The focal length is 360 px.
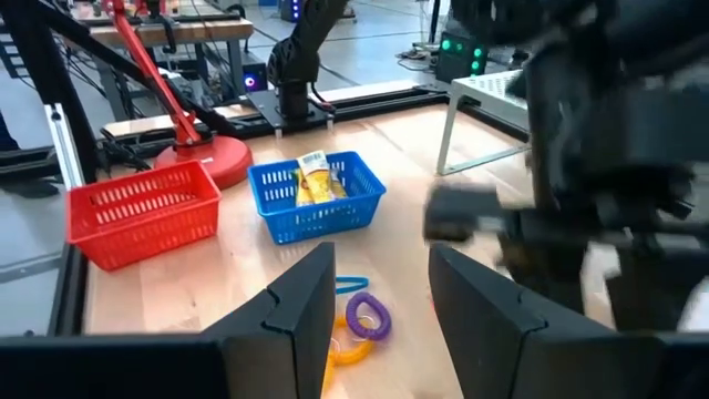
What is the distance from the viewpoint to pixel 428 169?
0.597m

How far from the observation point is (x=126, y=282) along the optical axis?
14.94 inches

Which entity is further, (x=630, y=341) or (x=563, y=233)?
(x=563, y=233)

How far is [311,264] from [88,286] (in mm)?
403

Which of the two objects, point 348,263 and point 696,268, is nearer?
point 696,268

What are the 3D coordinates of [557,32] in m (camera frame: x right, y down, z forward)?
(0.135, -0.108, 0.235)

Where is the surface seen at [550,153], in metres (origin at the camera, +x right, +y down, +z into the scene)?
(0.121, -0.027, 0.218)

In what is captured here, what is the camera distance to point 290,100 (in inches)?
26.95

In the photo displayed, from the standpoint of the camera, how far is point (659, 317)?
0.208 metres

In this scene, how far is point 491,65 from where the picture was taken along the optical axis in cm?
372.7

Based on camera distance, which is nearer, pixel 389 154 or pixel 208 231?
pixel 208 231

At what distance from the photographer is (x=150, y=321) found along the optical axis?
34.0cm

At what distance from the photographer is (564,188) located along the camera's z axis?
0.209 metres

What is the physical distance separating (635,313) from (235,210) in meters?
0.433

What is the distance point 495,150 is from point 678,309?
1.599 ft

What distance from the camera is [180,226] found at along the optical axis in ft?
1.322

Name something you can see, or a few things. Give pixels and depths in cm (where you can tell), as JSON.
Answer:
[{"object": "blue tray", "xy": [316, 210], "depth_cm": 41.5}, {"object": "red tray", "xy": [145, 216]}, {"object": "purple coil", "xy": [368, 316], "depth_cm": 34.9}]

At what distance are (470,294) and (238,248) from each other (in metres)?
0.387
